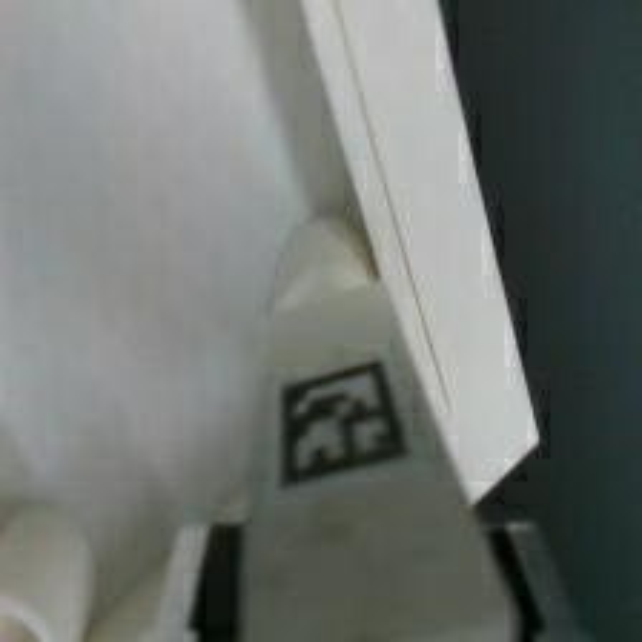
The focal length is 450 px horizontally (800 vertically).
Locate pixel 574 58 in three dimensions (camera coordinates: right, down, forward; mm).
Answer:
(77, -45, 140)

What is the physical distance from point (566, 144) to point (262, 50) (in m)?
0.097

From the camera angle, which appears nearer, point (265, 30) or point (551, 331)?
point (265, 30)

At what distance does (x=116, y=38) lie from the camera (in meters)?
0.130

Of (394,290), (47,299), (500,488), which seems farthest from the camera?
(500,488)

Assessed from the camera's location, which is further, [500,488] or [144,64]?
[500,488]

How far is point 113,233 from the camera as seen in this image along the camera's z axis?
142mm

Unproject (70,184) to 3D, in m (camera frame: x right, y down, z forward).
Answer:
(-0.078, -0.022, 0.138)

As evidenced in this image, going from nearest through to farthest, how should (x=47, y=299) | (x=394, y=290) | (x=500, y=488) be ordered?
(x=394, y=290) < (x=47, y=299) < (x=500, y=488)

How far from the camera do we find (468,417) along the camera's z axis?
13.4cm

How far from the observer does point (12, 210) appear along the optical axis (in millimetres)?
138

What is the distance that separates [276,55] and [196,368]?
6.4cm

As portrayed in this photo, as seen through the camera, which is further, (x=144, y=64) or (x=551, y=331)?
(x=551, y=331)

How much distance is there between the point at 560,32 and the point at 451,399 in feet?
0.234

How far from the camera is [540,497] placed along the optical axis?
0.176 metres

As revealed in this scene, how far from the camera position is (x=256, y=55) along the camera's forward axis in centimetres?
13.4

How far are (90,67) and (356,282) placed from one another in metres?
0.085

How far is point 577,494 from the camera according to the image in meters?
0.177

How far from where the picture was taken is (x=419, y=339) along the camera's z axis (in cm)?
12.8

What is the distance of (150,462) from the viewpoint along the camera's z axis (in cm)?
16.0

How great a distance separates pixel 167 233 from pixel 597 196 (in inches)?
5.52

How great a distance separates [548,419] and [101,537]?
165 mm

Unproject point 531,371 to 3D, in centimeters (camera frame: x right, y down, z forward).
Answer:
(7.4, 1.1, 16.3)
